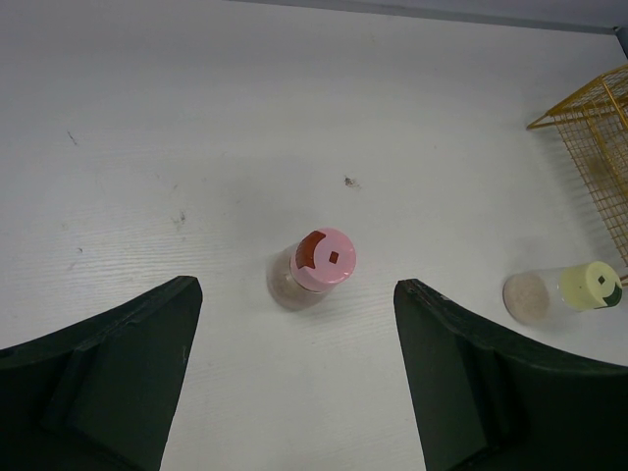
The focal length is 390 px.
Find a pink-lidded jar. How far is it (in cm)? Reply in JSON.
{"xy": [301, 275], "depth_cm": 30.3}
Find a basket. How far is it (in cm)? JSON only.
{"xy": [590, 118], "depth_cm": 60.5}
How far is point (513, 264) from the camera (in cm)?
48.3
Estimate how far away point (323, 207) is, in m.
0.429
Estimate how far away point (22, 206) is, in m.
0.343
